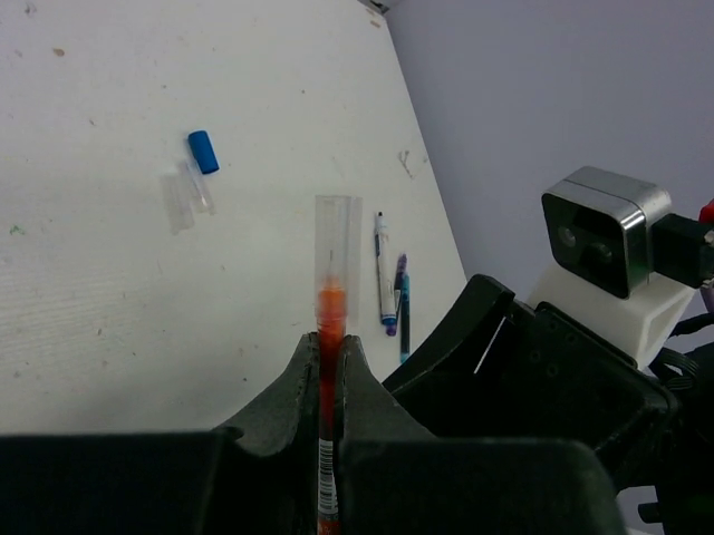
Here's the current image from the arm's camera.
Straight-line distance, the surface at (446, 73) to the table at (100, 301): 652 mm.
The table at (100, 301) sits 258 mm from the camera.
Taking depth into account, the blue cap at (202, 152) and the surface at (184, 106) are 45 mm apart.
